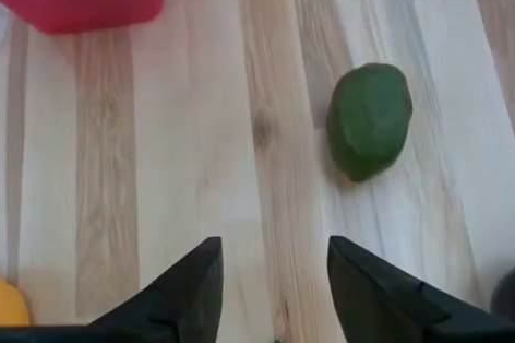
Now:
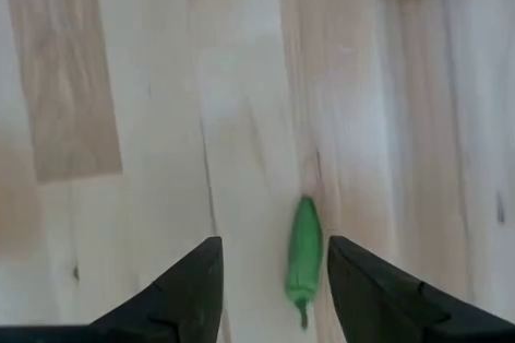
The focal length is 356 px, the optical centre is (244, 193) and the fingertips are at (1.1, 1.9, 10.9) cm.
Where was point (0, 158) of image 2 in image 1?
[50, 298]
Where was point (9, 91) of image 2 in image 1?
[66, 248]
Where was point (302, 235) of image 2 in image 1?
out of view
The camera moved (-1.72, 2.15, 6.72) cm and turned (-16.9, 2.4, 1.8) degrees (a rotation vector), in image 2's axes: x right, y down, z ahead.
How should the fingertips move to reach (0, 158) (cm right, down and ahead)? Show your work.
Same point in image 1: (50, 298)
Lens distortion: small
Corrected for the turn = (50, 298) rotated by (16.9, -2.4, -1.8) degrees = (41, 197)
Parallax in x = 41 − 0 = 41 px
Pixels from centre = 41 − 244 = -203 px
Depth = (focal length × move right − pixels from centre × move ahead) ÷ parallax = (356 × (-1.72) − (-203) × 6.72) ÷ 41 = (-612.32 − (-1364.16)) ÷ 41 = 751.84 ÷ 41 = 18.3 cm
Right of the camera = (x − centre x) × depth ÷ focal length = (0 − 244) × 18.3 ÷ 356 = -12.5 cm
Down from the camera = (y − centre y) × depth ÷ focal length = (158 − 193) × 18.3 ÷ 356 = -1.8 cm
Offset = (right, down, depth) − fingertips = (-12.5, -1.8, 18.3) − (1.1, 1.9, 10.9) = (-13.6, -3.7, 7.4) cm
Between the fingers? no
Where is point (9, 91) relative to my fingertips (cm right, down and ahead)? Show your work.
Same point in image 1: (66, 248)
Lens distortion: small
Corrected for the turn = (66, 248) rotated by (16.9, -2.4, -1.8) degrees = (48, 148)
Parallax in y = 148 − 91 = 57 px
Pixels from centre = 148 − 193 = -45 px
Depth = (focal length × move down − pixels from centre × move ahead) ÷ parallax = (356 × 2.15 − (-45) × 6.72) ÷ 57 = (765.4 − (-302.4)) ÷ 57 = 1067.8 ÷ 57 = 18.7 cm
Right of the camera ≈ -12.5 cm
Down from the camera ≈ -5.4 cm
Offset = (right, down, depth) − fingertips = (-12.5, -5.4, 18.7) − (1.1, 1.9, 10.9) = (-13.6, -7.3, 7.8) cm
Between the fingers? no
